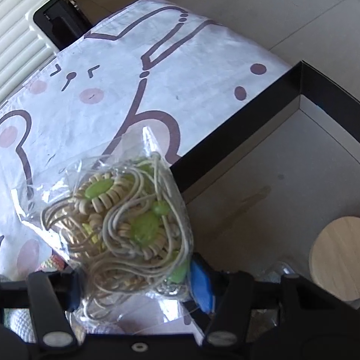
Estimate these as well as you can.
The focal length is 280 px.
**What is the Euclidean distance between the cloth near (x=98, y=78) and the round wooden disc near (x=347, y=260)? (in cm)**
35.9 cm

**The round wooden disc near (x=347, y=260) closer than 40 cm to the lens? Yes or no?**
yes

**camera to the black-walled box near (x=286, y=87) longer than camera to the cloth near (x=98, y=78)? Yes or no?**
no

